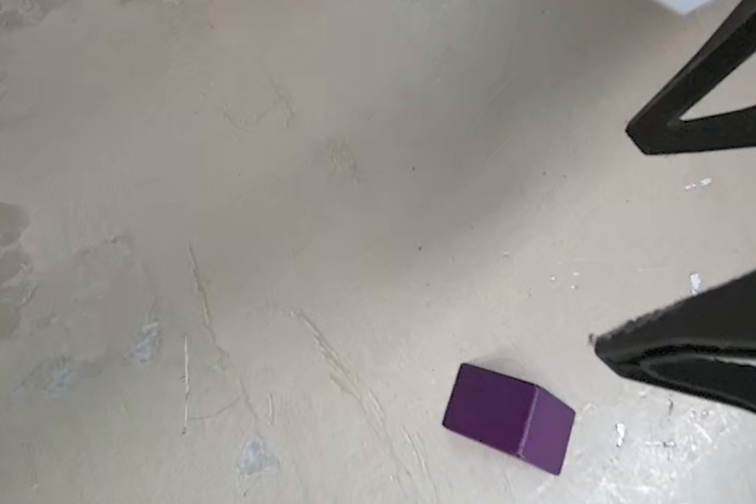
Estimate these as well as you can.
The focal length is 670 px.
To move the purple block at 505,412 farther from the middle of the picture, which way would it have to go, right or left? right
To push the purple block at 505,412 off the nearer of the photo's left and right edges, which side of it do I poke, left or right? left
